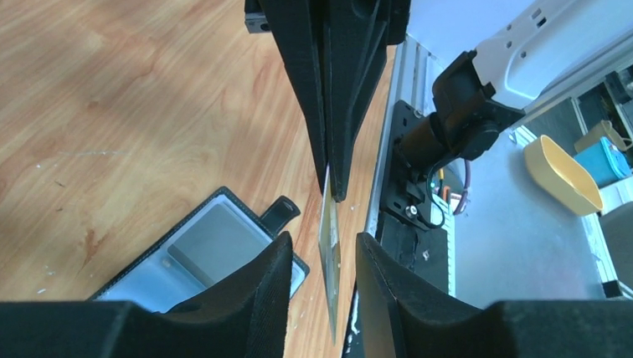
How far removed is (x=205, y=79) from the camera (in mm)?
353

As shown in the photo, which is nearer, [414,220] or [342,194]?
[342,194]

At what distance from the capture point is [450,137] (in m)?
0.379

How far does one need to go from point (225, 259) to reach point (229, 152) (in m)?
0.105

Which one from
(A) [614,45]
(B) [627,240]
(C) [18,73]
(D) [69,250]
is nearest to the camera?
(D) [69,250]

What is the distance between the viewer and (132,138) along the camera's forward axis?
0.285 m

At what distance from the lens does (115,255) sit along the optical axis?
239 mm

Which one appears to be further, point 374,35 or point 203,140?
point 203,140

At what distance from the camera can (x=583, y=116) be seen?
13.448 ft

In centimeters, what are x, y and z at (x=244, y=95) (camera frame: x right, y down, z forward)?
(-7.2, -8.4, 37.2)

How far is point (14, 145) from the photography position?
23.9cm

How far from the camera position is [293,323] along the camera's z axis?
283mm

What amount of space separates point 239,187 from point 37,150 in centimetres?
14.2

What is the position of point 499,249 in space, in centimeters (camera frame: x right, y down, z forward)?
(25.4, 9.8, 49.0)

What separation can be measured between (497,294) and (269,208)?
317 millimetres

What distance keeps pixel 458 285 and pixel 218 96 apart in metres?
0.332

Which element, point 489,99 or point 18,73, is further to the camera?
point 489,99

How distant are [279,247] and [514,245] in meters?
0.505

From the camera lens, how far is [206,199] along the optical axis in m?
0.291

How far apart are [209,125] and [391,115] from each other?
0.271 meters

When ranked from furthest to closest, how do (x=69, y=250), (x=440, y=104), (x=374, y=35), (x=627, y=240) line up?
(x=627, y=240), (x=440, y=104), (x=69, y=250), (x=374, y=35)

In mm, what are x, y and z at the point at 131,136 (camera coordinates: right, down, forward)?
(-144, -33, 285)

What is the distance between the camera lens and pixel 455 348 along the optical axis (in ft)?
0.126
